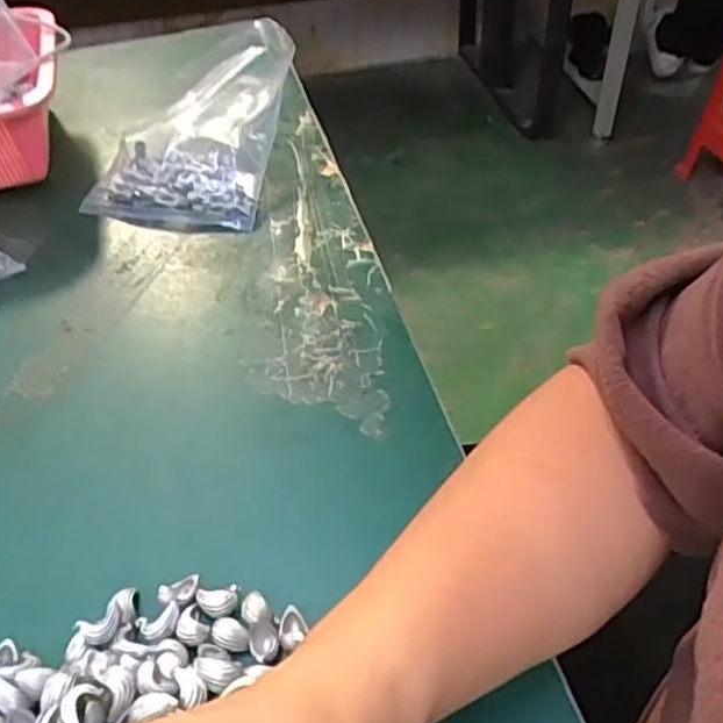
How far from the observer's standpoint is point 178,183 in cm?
55.5

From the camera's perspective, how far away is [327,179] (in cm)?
57.6

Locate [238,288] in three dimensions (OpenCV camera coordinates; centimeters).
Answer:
(-8.2, -4.9, 48.9)

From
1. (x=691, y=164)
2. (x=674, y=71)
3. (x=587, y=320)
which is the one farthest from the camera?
(x=674, y=71)

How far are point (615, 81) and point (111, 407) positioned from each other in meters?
2.30

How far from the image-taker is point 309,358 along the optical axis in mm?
441

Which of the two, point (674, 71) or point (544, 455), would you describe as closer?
point (544, 455)

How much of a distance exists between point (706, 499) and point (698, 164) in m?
1.87

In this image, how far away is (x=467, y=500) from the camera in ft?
0.96

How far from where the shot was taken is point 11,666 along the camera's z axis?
306 millimetres

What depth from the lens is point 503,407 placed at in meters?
1.40

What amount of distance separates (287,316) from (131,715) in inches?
10.01

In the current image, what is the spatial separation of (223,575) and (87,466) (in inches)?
4.10

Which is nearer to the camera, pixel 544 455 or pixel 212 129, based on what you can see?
pixel 544 455

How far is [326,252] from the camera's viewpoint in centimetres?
51.3

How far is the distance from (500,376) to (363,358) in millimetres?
1036

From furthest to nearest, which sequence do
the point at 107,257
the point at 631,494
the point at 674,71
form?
the point at 674,71
the point at 107,257
the point at 631,494

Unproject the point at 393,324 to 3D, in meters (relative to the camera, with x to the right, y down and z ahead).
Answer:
(0.020, -0.023, 0.456)

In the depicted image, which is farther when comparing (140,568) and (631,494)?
(140,568)

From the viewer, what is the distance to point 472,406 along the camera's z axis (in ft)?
4.49

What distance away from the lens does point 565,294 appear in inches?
62.28

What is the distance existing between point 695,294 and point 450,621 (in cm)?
16.1

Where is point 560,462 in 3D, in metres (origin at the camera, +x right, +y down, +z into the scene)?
(0.083, 0.042, 0.300)
